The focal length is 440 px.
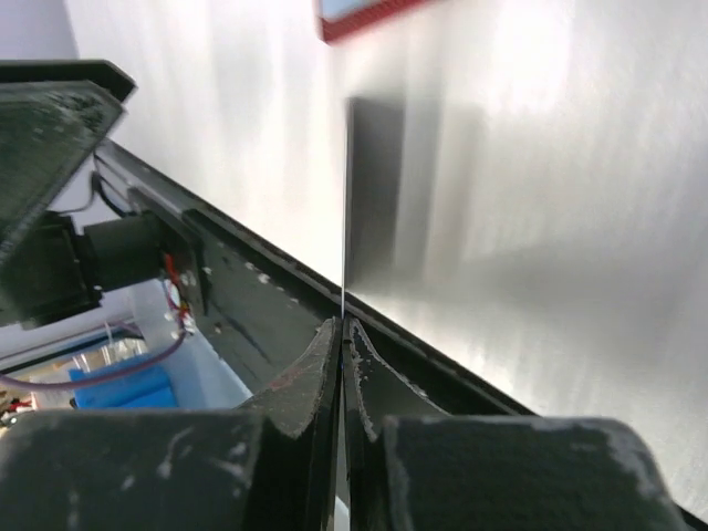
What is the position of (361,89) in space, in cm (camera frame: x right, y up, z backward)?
(0.3, 6.4, -15.4)

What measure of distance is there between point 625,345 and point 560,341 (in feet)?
0.056

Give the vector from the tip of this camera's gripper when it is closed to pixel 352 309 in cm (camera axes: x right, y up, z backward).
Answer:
(0.3, 0.2, -5.3)

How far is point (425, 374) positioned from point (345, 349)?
0.072 metres

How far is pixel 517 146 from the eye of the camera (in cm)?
11.4

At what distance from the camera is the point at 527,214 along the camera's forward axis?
117 mm

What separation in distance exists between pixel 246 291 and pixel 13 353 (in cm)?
57.2

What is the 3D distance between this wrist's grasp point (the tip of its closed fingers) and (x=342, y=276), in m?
0.050

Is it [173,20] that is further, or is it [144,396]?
[144,396]

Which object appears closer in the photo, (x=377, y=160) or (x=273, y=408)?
(x=273, y=408)

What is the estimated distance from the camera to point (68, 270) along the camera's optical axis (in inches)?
13.43

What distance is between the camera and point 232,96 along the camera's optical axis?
23.4 cm

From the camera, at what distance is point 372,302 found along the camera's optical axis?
7.32 inches

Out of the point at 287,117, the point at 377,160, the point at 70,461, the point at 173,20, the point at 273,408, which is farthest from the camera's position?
the point at 173,20

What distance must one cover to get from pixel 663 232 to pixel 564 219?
0.022m

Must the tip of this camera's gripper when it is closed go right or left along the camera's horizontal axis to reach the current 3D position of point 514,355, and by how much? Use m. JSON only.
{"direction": "right", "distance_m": 0.054}

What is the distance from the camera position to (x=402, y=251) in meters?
0.162

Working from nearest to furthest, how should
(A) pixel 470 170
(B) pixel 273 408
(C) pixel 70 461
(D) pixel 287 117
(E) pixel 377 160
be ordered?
1. (C) pixel 70 461
2. (B) pixel 273 408
3. (A) pixel 470 170
4. (E) pixel 377 160
5. (D) pixel 287 117

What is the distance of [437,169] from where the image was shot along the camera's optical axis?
13.7 centimetres

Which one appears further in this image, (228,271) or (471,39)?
(228,271)

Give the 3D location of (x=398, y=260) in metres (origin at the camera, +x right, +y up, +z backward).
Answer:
(0.017, 0.003, -0.164)

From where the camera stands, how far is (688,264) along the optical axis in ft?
0.298

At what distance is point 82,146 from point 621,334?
165mm

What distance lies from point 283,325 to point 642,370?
190 millimetres

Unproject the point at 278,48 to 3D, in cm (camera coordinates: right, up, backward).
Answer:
(-3.3, 9.6, -18.6)

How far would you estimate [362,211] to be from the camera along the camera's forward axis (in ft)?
0.570

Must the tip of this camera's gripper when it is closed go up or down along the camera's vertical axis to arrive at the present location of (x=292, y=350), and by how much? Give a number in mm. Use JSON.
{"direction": "down", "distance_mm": 28}
